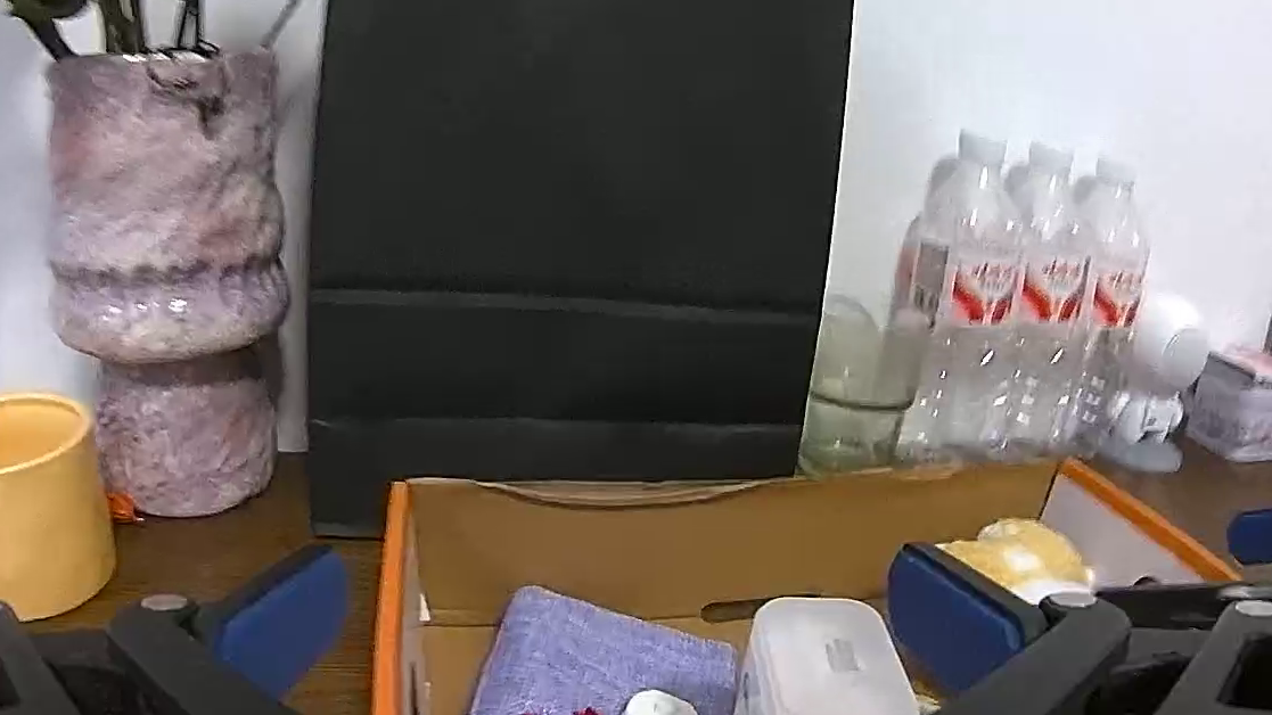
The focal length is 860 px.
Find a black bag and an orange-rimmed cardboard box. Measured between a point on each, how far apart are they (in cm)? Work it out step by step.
Black bag: at (576, 136), depth ≈ 39.6 cm
Orange-rimmed cardboard box: at (690, 557), depth ≈ 37.0 cm
Gap across the image ≈ 20.0 cm
Depth gap = 39.6 − 37.0 = 2.6 cm
Total distance = √(gap across the image² + depth gap²) = √(20.0² + 2.6²) = 20.2 cm
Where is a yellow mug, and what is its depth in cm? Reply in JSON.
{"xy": [13, 516], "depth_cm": 29.1}
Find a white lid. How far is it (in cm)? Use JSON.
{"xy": [646, 701], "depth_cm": 29.8}
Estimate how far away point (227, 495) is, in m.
0.42
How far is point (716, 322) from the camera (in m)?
0.43
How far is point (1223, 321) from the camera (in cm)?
64.9
